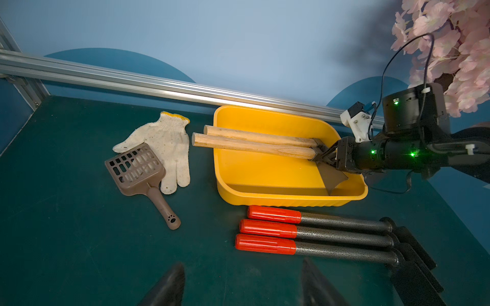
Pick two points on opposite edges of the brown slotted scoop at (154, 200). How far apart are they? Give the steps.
Real size ≈ 17.2 cm
Opposite edges: (126, 151), (170, 229)
Size in the image = √((170 − 126)² + (229 − 151)²) = 90 px
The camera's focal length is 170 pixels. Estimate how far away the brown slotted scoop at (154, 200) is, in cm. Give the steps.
Distance from the camera = focal length × real size / size in the image = 170 × 17.2 / 90 = 32.5 cm
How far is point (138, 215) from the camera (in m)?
0.299
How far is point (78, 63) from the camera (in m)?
0.373
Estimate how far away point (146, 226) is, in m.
0.293
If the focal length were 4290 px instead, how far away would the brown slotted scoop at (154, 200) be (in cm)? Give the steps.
Distance from the camera = focal length × real size / size in the image = 4290 × 17.2 / 90 = 819.9 cm
